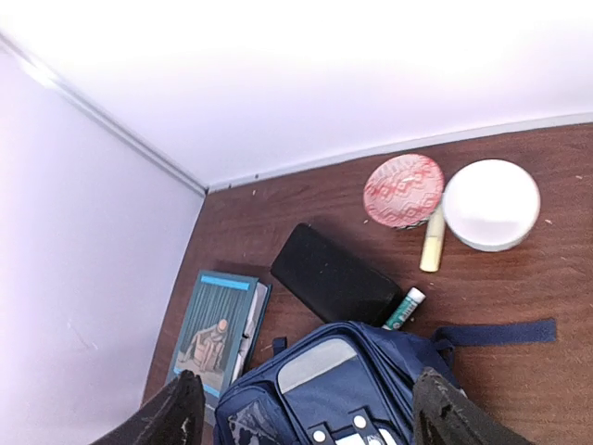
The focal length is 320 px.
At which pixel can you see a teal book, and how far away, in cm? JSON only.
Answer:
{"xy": [218, 324], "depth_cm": 52.7}

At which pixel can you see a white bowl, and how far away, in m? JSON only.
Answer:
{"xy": [491, 205], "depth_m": 0.328}

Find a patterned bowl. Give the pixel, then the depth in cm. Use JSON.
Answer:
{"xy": [403, 190], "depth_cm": 43.6}

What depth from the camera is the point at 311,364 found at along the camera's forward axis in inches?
13.05

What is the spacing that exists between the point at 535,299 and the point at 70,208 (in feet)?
2.823

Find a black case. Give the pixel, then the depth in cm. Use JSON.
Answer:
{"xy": [334, 274], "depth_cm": 44.3}

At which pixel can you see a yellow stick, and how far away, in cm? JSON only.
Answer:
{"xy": [433, 245], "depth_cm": 39.6}

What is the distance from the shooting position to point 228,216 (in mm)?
731

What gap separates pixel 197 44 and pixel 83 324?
2.095 feet

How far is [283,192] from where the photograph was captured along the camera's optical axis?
25.75 inches

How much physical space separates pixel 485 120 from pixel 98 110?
837 mm

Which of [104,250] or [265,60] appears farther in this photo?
[104,250]

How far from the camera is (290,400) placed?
1.074 ft

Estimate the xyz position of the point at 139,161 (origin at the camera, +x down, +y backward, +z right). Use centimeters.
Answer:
(-15.2, -73.6, -42.0)

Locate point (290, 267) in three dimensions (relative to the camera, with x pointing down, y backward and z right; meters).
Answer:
(0.075, -0.497, -0.017)

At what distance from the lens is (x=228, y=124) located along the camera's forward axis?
0.625 m

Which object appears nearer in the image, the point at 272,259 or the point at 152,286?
the point at 272,259

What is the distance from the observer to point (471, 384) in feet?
0.969

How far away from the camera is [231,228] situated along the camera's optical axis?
700mm

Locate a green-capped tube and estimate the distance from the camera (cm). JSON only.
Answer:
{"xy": [405, 309], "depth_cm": 37.4}

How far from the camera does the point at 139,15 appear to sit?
15.83 inches

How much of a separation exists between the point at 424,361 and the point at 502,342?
0.365 feet
